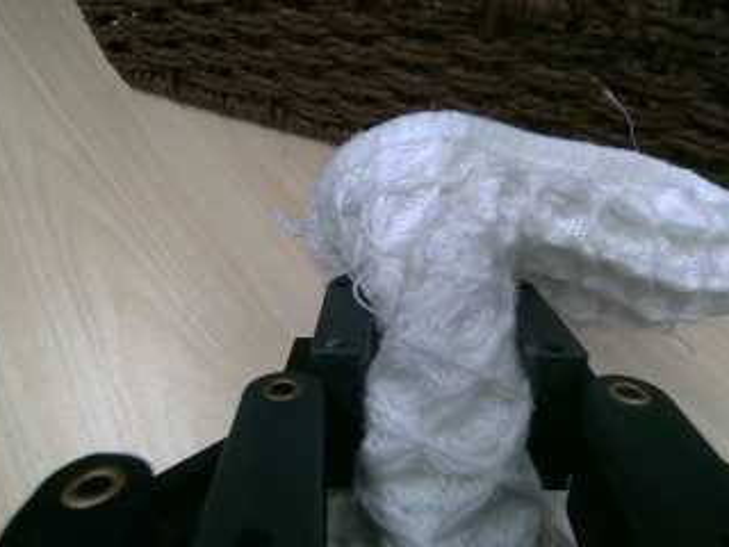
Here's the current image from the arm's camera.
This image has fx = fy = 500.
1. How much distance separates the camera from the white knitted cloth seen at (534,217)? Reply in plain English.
Maybe 0.084 meters.
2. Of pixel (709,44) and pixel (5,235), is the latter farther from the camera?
yes
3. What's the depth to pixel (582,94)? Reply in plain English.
Pixel (582,94) sits about 0.145 meters away.
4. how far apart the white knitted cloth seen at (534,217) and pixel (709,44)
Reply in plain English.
About 0.086 meters.
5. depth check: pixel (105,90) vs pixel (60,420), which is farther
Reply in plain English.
Pixel (105,90) is farther.
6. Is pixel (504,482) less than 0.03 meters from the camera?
no
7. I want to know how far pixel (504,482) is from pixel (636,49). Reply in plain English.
That's roughly 0.120 meters.
